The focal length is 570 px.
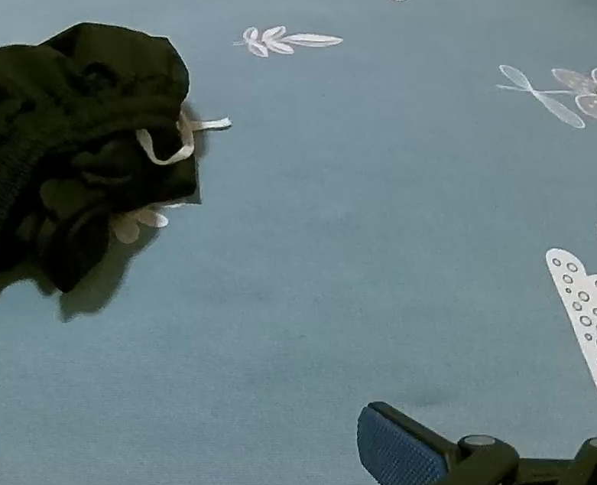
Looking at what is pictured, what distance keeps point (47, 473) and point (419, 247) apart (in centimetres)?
29.2

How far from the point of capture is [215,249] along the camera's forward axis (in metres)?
0.405

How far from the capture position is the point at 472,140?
0.505m

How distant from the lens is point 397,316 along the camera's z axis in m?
0.368

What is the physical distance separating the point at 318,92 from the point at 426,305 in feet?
0.860

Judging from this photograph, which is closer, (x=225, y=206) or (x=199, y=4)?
(x=225, y=206)

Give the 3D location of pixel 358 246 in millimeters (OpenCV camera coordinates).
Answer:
(44, 3, 410)

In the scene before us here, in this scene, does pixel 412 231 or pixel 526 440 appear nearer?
pixel 526 440

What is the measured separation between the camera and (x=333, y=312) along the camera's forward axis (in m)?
0.369

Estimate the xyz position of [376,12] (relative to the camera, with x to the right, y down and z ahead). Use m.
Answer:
(0.112, -0.298, 0.700)

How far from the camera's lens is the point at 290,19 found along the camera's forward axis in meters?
0.671

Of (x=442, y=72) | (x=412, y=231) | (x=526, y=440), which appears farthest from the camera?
(x=442, y=72)

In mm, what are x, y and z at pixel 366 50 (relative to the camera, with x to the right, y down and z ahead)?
(82, -215, 614)

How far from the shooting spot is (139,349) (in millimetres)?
344

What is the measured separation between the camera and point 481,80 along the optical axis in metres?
0.581

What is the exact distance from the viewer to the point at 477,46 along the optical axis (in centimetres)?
64.4

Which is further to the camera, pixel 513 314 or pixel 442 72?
pixel 442 72

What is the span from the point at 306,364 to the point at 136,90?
0.240 meters

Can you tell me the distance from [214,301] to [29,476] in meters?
0.164

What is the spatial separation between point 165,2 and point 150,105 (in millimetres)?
386

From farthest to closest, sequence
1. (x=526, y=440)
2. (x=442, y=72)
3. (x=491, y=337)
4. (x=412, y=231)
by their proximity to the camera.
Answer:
(x=442, y=72)
(x=412, y=231)
(x=491, y=337)
(x=526, y=440)

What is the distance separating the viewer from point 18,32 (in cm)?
66.6

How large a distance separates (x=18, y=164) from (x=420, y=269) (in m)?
0.288
